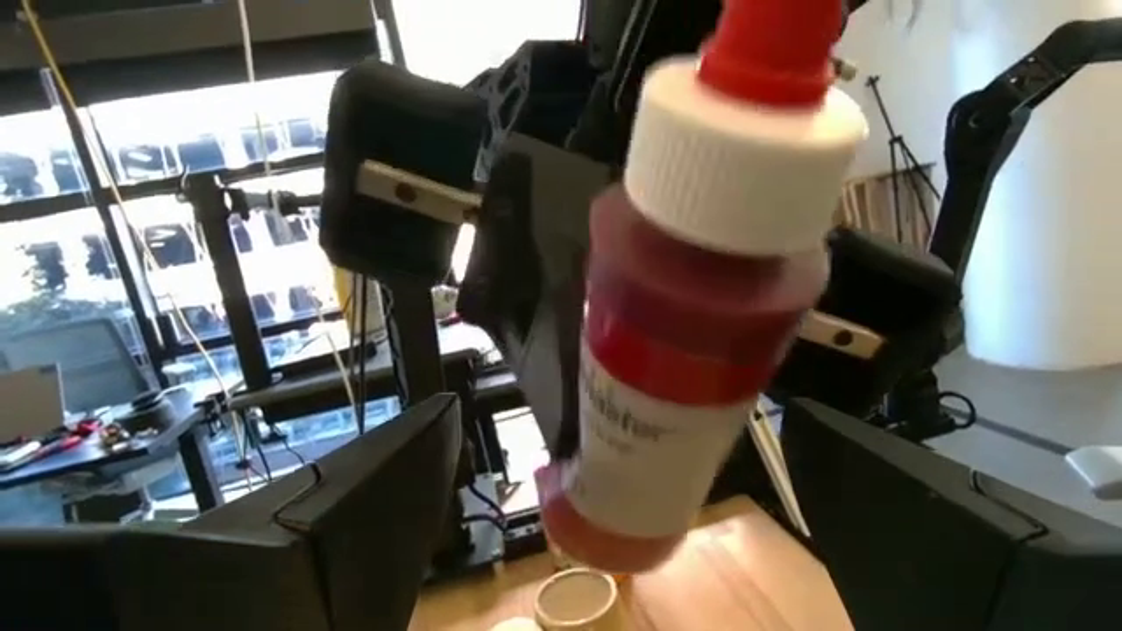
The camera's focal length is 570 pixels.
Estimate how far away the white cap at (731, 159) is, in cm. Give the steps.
Physical size ≈ 2.6 cm
Edge pixels: (631, 139), (842, 183)
Apparent size = √((842 - 631)² + (183 - 139)²) = 216 px
Distance from the camera = focal length × physical size / apparent size = 570 × 2.6 / 216 = 6.9 cm
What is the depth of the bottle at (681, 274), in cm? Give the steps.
Physical size ≈ 2.9 cm
Edge pixels: (591, 250), (807, 309)
Apparent size = √((807 - 591)² + (309 - 250)²) = 224 px
Distance from the camera = focal length × physical size / apparent size = 570 × 2.9 / 224 = 7.4 cm
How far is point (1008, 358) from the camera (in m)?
2.854
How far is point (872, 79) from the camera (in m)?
3.192
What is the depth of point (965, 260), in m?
0.692
